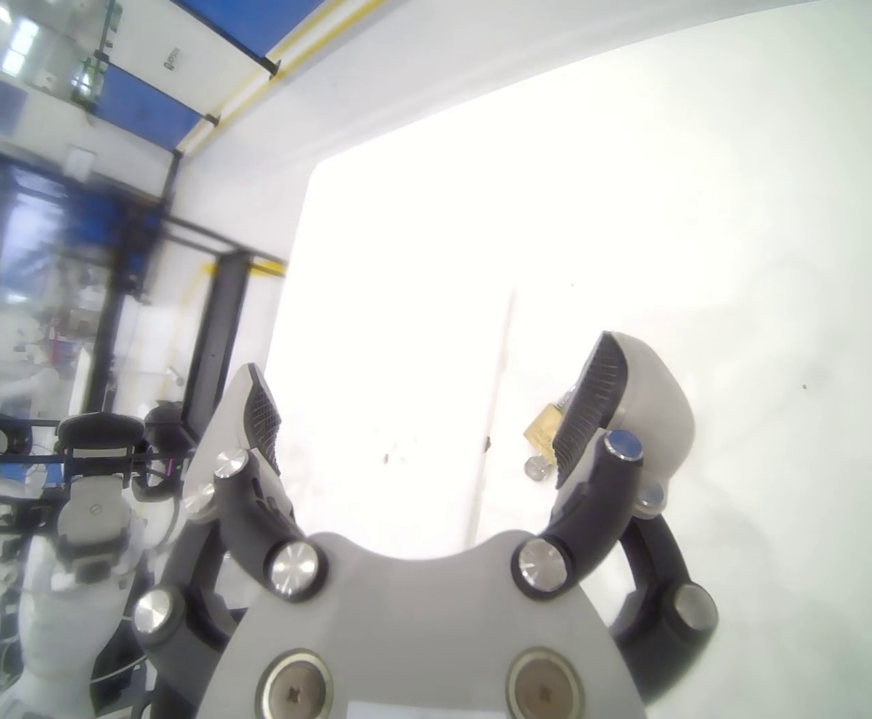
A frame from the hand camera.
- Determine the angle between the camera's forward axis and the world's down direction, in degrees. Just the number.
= 37
